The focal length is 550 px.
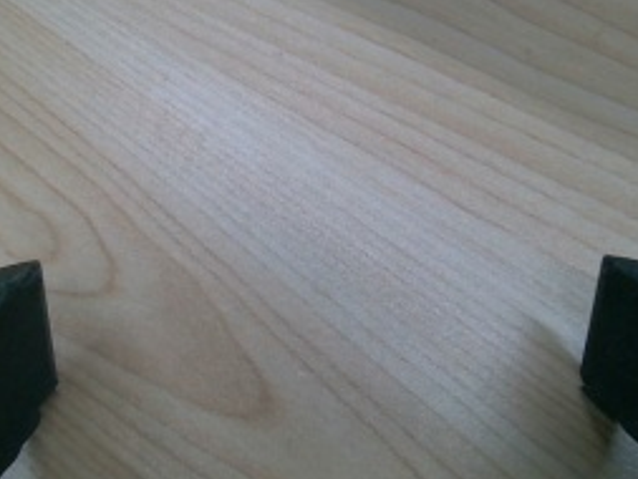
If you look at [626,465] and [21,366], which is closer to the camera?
[21,366]

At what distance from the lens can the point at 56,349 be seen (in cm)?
9.4

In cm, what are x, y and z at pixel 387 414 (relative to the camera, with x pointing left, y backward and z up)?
(-1.1, -9.4, -3.0)

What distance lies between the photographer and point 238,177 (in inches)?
4.45

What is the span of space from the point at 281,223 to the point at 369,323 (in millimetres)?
26

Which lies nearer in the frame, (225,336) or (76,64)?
(225,336)

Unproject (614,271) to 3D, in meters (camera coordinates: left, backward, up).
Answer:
(-0.041, -0.081, -0.004)

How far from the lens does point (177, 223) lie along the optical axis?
107mm

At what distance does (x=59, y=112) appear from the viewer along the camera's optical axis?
0.117m

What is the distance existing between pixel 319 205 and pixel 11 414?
0.066 meters

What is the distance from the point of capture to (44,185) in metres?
0.108

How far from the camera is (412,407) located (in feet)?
0.313

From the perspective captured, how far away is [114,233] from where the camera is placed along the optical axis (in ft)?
0.344

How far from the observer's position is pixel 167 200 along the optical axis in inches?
4.30

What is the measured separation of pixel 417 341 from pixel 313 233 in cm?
2.8

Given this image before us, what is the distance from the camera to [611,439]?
0.096 metres

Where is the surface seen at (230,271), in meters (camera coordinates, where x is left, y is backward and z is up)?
(0.017, -0.104, -0.006)

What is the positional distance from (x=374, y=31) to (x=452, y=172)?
0.043m

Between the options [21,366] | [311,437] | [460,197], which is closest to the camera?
[21,366]

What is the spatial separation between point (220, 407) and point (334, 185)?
49mm

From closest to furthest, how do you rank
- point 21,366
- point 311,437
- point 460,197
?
point 21,366 < point 311,437 < point 460,197

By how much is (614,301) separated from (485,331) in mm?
26

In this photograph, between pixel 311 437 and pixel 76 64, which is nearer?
pixel 311 437
